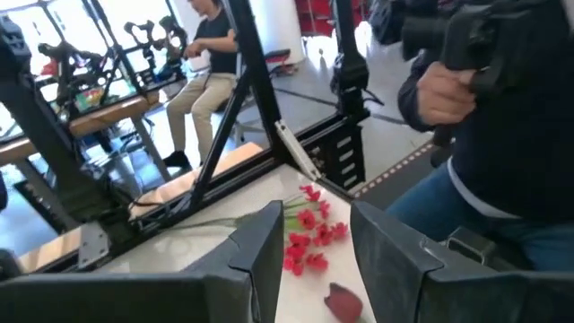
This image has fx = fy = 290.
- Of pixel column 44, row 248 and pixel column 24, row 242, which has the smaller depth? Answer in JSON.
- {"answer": "pixel column 44, row 248"}
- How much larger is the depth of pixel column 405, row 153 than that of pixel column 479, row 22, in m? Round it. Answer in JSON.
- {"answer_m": 2.0}
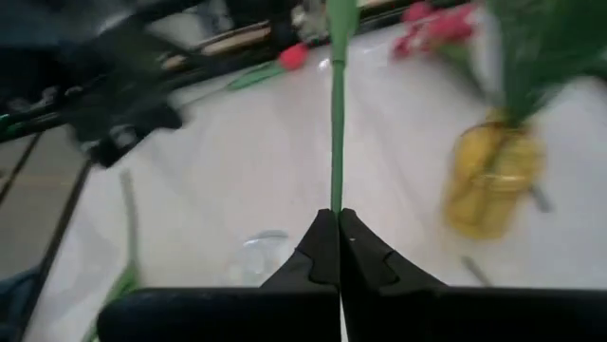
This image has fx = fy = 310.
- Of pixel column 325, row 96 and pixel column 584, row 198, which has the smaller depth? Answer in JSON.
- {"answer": "pixel column 584, row 198"}
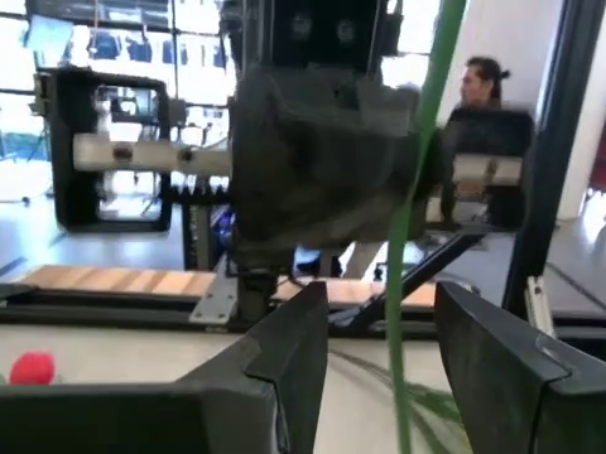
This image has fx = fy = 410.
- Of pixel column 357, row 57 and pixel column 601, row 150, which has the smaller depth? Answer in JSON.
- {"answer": "pixel column 357, row 57"}
